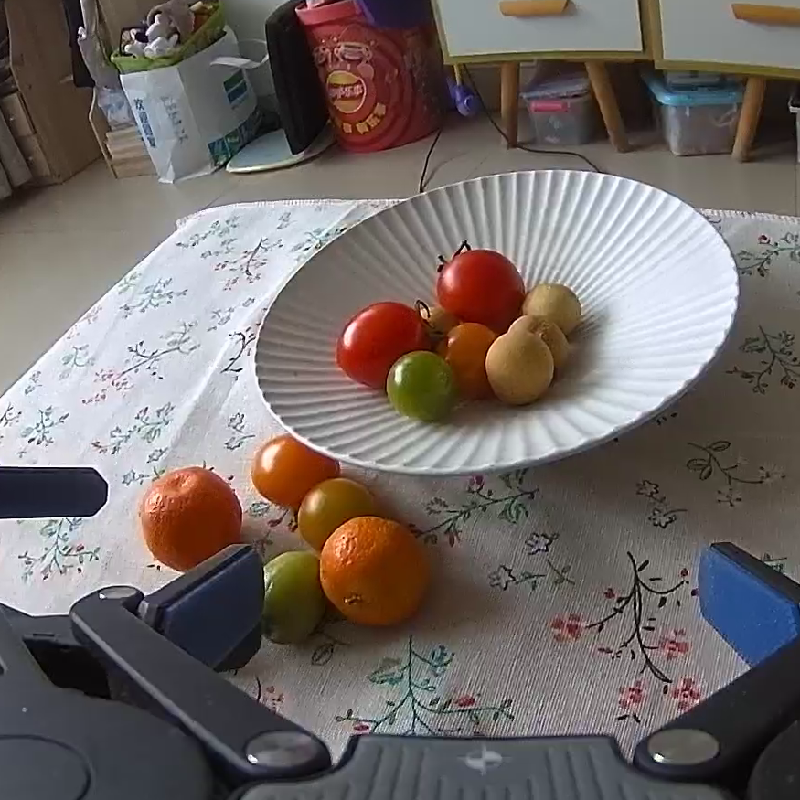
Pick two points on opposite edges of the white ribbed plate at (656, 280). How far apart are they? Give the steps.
Actual size ~ 20.6 cm
Edges: (254, 367), (737, 279)
Size in the image = sqrt((737 - 254)**2 + (367 - 279)**2) = 491 px
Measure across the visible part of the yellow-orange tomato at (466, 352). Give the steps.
Actual size ~ 3.0 cm
Edges: (463, 395), (469, 323)
Size in the image = sqrt((469 - 463)**2 + (395 - 323)**2) = 72 px
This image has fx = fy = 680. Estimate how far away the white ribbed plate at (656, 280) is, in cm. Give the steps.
Distance = focal length * actual size / size in the image = 680 * 20.6 / 491 = 28.5 cm
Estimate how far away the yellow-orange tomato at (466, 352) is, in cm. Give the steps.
Distance = focal length * actual size / size in the image = 680 * 3.0 / 72 = 28.3 cm
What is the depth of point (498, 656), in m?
0.21
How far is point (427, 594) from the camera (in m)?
0.23
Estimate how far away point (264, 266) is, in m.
0.43
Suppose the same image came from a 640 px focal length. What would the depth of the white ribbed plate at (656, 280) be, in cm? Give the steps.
Distance = focal length * actual size / size in the image = 640 * 20.6 / 491 = 26.9 cm
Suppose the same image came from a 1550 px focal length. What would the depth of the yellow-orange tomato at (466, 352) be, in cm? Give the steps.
Distance = focal length * actual size / size in the image = 1550 * 3.0 / 72 = 64.6 cm
